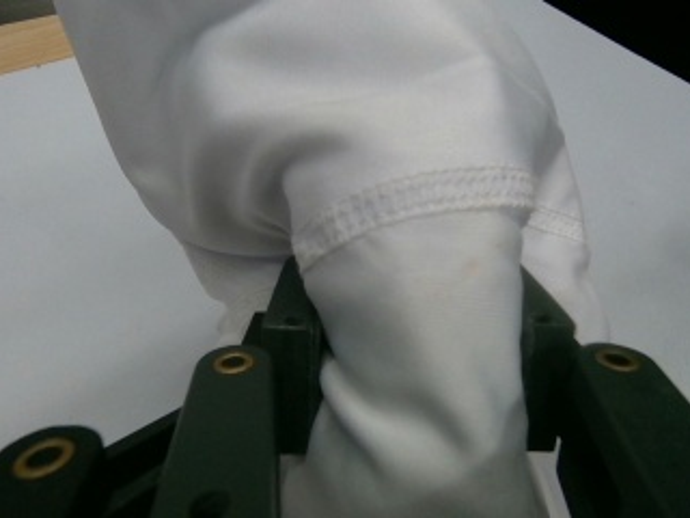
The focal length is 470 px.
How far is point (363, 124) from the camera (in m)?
0.073
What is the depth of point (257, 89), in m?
0.076
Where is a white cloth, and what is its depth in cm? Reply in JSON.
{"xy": [335, 134], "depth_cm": 7.3}
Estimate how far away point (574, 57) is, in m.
0.366
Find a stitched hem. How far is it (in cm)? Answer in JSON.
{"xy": [471, 188], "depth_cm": 7.1}
